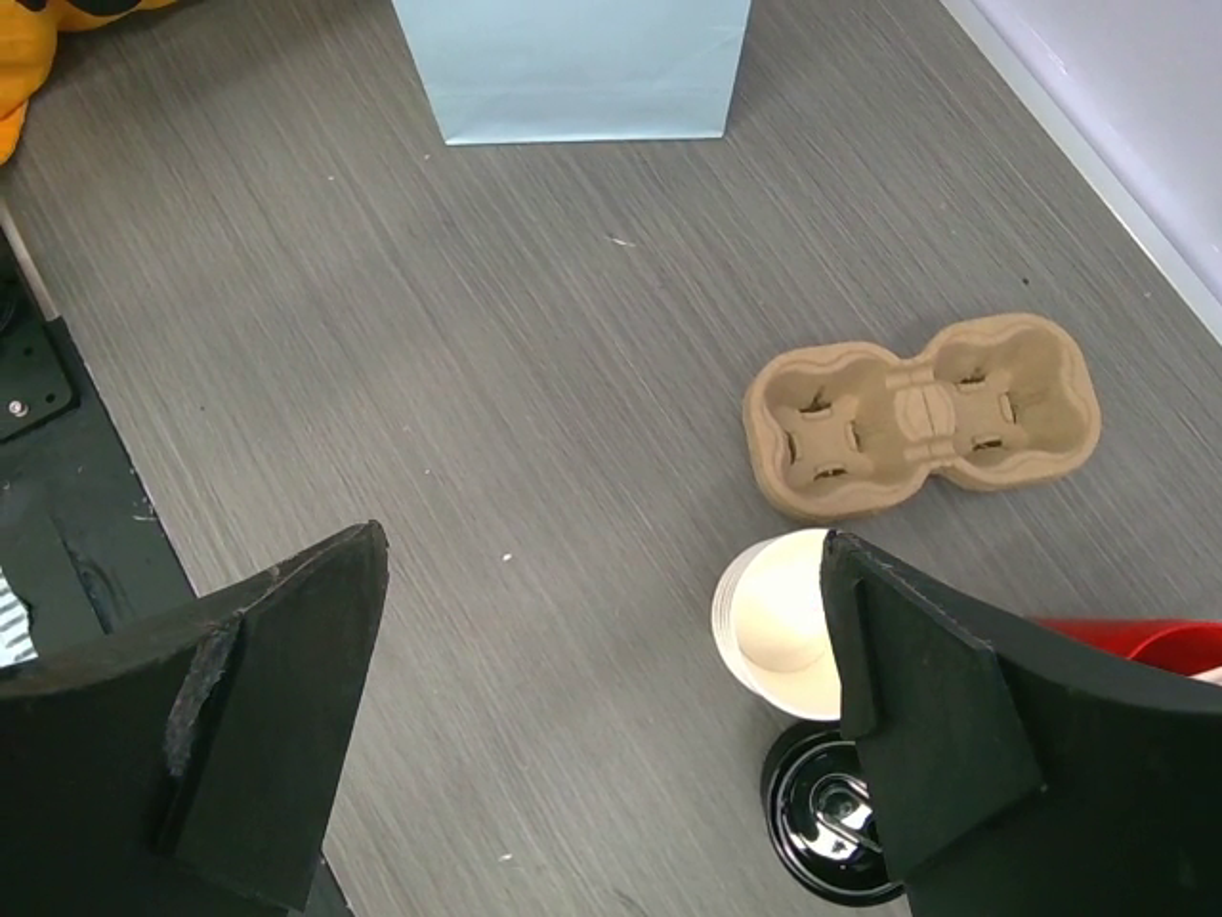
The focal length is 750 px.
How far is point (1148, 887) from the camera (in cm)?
6.2
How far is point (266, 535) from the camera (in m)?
0.503
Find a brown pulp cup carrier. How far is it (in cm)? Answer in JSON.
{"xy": [990, 409], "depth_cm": 49.8}
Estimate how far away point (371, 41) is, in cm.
58.1
